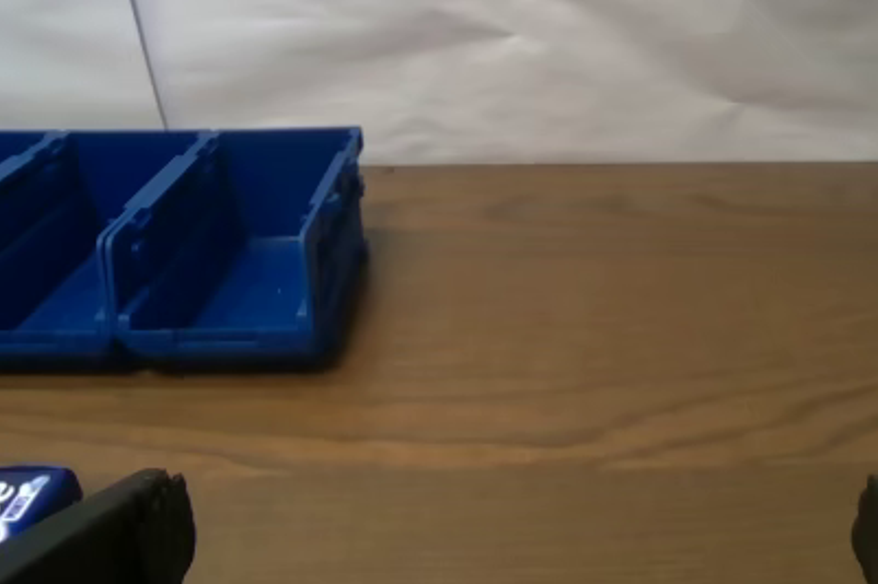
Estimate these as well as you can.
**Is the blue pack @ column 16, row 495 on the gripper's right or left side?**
Left

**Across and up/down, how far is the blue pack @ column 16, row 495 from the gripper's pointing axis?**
0.203m to the left; 0.139m down

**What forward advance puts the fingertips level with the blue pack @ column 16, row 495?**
About 0.123m

